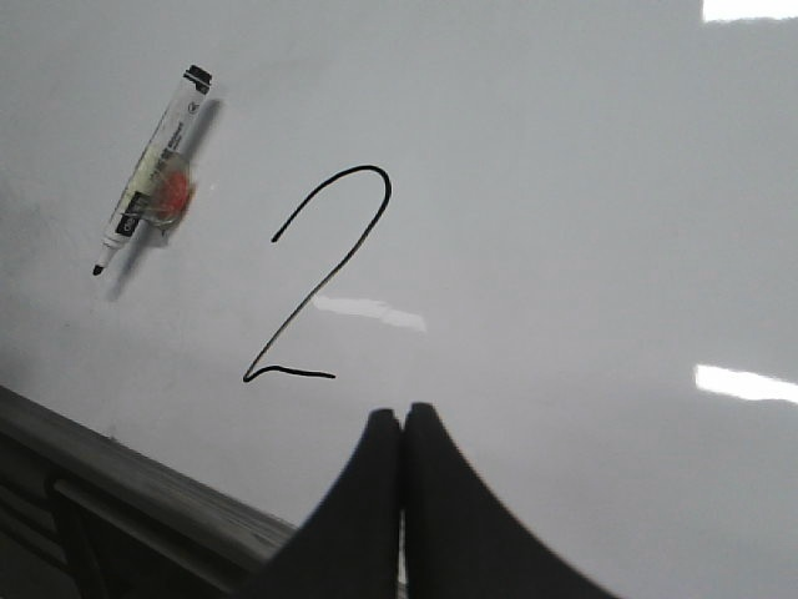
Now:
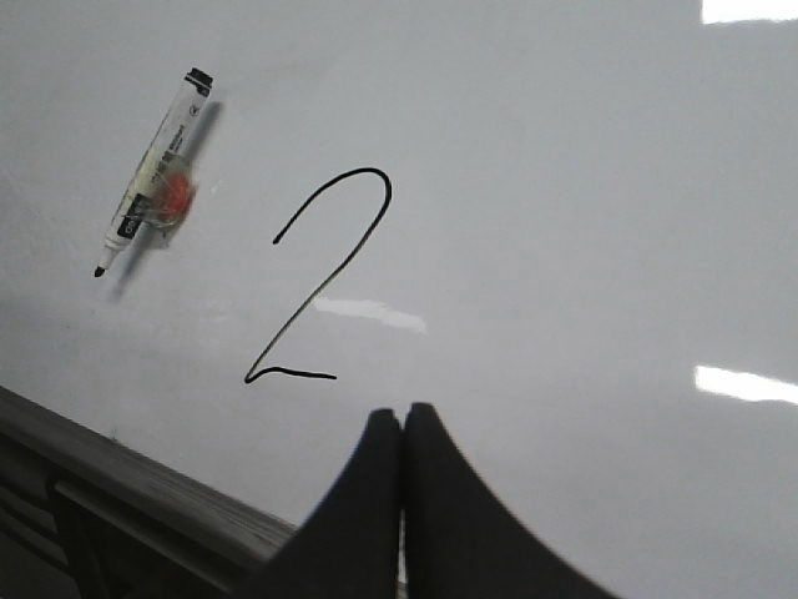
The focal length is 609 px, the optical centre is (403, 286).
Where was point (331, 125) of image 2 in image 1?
[330, 122]
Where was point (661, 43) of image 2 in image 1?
[662, 39]
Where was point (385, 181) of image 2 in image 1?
[385, 179]
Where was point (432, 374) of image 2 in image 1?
[431, 373]
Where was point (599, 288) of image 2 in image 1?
[599, 286]
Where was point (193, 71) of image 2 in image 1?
[192, 68]
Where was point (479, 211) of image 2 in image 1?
[479, 209]
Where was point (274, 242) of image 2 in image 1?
[273, 240]
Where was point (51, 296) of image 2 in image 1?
[50, 294]
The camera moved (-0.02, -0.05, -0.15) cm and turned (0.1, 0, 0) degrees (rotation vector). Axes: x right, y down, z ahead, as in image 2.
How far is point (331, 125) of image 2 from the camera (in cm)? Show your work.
In image 1: (330, 122)
Lens distortion: small
With the camera's turn undone = (330, 122) rotated by (-0.1, 0, 0) degrees = (330, 123)
Shift in y = 123 - 125 = -2 px, too small to triangulate
Depth by eye: about 33.7 cm
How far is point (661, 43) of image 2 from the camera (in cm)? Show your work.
In image 1: (662, 39)
Lens distortion: small
With the camera's turn undone = (662, 39) rotated by (-0.1, 0, 0) degrees = (662, 40)
Shift in y = 40 - 43 = -3 px, too small to triangulate
Depth by eye: about 26.4 cm
